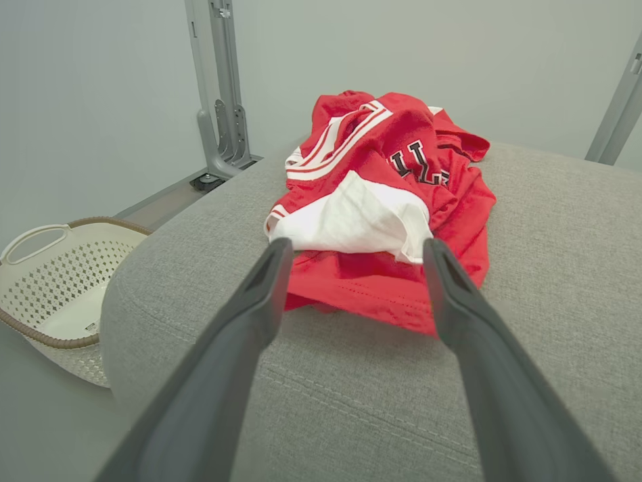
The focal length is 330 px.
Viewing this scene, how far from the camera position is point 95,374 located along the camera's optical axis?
19.43 inches

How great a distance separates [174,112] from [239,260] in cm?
74.8

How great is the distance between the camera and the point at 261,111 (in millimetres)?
1021

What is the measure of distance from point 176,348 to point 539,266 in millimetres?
288

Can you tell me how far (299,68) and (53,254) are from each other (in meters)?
0.709

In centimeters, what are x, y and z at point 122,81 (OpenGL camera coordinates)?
(-42.6, 34.4, -72.2)

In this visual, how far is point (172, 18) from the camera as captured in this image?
0.771 m

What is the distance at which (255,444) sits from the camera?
0.232 meters

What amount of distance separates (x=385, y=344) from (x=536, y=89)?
2.475 ft

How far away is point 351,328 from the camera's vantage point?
0.231 m

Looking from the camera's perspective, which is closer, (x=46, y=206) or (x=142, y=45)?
(x=46, y=206)

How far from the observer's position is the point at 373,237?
219 mm

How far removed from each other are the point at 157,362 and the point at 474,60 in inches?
32.22

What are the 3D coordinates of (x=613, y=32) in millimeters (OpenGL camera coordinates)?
(578, 413, -574)

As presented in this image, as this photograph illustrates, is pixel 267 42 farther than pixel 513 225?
Yes

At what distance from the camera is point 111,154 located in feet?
2.468

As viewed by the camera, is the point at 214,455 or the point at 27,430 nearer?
the point at 214,455

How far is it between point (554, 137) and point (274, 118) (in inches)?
29.89

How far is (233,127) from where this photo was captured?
1033mm

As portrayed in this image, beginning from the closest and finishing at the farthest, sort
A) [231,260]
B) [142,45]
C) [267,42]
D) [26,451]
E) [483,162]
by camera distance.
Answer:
[231,260], [483,162], [26,451], [142,45], [267,42]

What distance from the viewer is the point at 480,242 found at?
25.7 centimetres

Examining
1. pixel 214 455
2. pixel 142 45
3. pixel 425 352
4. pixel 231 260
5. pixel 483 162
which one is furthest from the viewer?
pixel 142 45

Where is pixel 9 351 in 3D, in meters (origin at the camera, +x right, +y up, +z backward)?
(-0.547, -0.193, -0.600)
